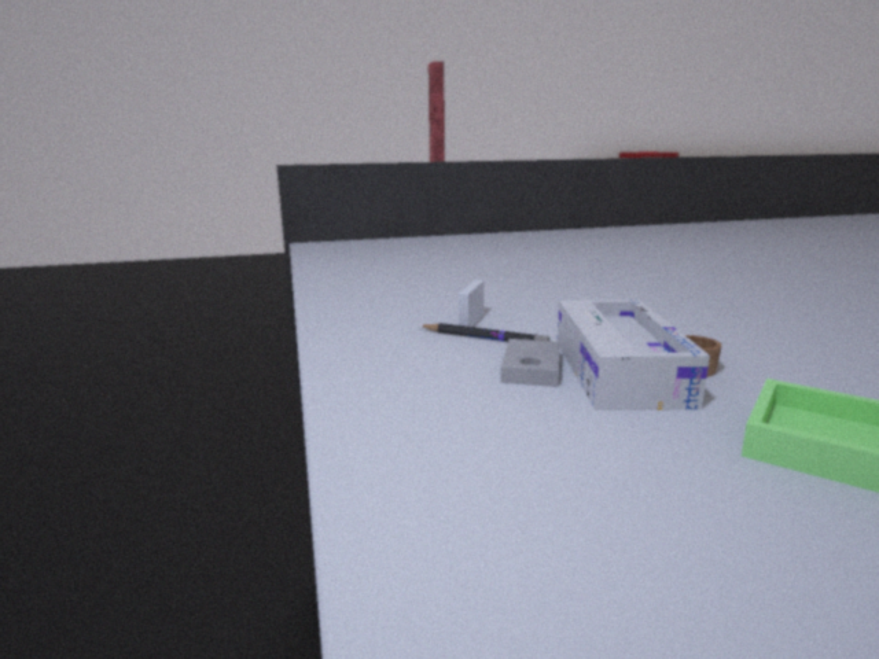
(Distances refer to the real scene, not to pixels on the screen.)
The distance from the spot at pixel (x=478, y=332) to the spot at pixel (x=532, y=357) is 8.5 centimetres.
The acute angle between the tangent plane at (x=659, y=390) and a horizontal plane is 90°.
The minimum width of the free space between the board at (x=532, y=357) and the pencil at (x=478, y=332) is 1.7 centimetres.
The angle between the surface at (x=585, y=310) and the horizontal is 0°.
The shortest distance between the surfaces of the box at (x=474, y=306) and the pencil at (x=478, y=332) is 0.7 centimetres.
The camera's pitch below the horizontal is 18°.
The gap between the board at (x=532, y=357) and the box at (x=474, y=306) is 6.4 centimetres.
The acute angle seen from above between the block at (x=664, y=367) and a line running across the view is 90°.
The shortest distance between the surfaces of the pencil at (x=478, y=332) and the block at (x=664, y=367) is 0.7 centimetres.
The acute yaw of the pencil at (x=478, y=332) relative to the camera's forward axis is 66°.
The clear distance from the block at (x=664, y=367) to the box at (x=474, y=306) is 8.0 centimetres.
